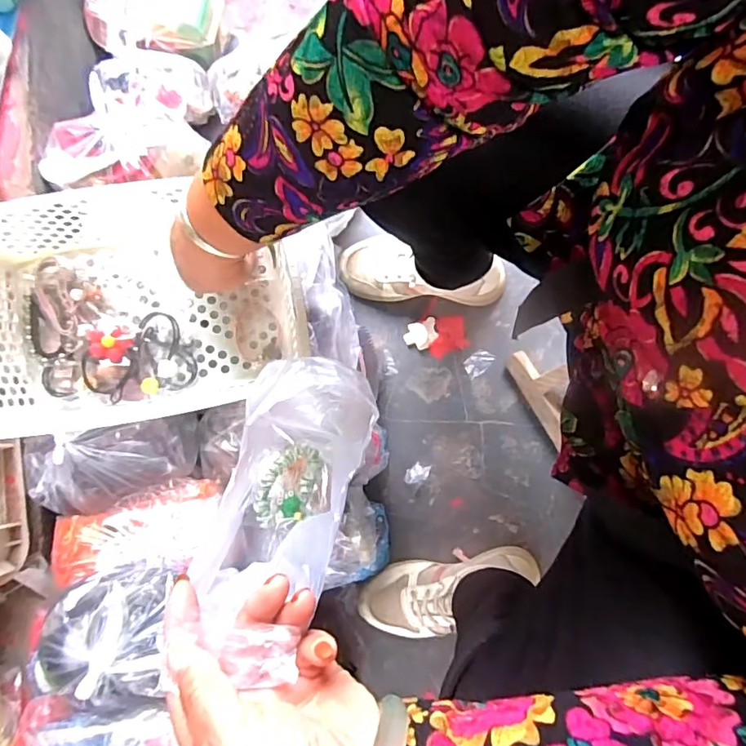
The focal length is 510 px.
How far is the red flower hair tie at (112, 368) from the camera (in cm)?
49.7
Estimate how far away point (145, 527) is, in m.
0.497
